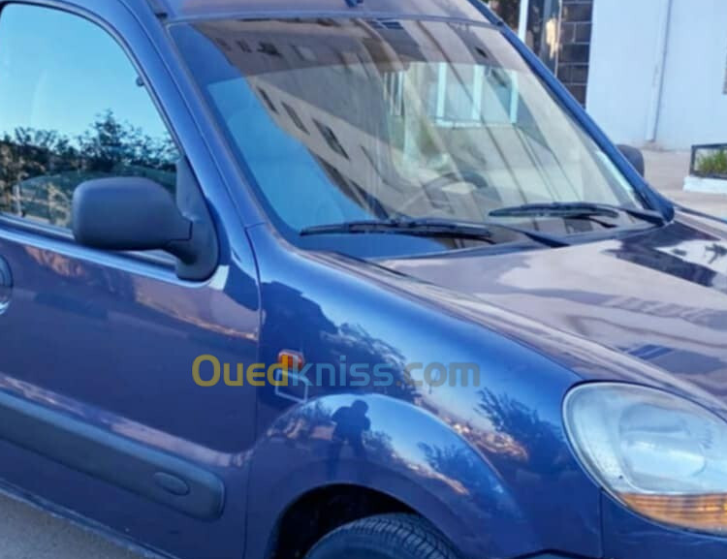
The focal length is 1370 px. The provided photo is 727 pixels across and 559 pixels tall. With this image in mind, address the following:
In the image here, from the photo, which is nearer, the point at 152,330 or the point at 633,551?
the point at 633,551

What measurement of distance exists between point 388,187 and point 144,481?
38.6 inches

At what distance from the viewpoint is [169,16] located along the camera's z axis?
11.6ft

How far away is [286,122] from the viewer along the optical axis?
3510mm

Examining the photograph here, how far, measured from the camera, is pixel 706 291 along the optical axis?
11.2 ft

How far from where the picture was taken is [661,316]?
10.4 ft

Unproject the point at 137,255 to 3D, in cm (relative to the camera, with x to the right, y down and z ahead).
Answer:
(-57, -6, 346)

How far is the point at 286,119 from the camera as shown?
3516 millimetres

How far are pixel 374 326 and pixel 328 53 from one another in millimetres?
1037

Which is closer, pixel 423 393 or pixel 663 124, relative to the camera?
pixel 423 393

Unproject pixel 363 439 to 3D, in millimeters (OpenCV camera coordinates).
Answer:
(1, 347, 2970)

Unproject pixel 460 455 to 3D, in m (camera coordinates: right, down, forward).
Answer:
(0.20, 0.36, 2.83)

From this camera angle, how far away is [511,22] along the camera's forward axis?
76.2ft

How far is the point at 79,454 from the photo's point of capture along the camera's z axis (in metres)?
3.63

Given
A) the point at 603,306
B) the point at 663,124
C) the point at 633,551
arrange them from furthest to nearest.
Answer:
the point at 663,124 > the point at 603,306 > the point at 633,551

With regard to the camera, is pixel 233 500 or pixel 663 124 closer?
pixel 233 500

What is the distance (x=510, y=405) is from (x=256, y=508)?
0.76 m

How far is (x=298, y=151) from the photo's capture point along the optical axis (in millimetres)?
3466

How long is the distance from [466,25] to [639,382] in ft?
5.92

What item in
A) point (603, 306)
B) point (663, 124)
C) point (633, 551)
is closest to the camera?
point (633, 551)

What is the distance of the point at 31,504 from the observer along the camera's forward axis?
3.93m

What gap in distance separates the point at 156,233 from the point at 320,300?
42cm

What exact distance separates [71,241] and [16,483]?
0.79 metres
